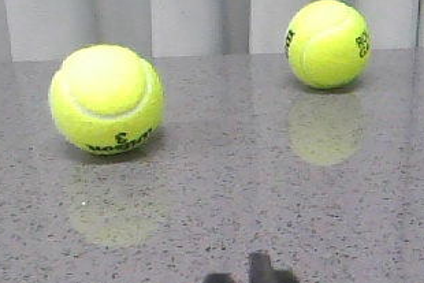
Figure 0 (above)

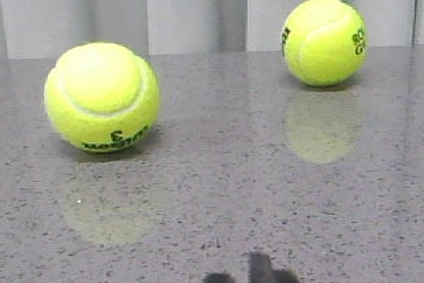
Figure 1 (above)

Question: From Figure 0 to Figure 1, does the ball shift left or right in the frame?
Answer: left

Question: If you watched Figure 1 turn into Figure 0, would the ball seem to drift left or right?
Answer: right

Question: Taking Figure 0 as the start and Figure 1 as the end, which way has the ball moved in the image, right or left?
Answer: left

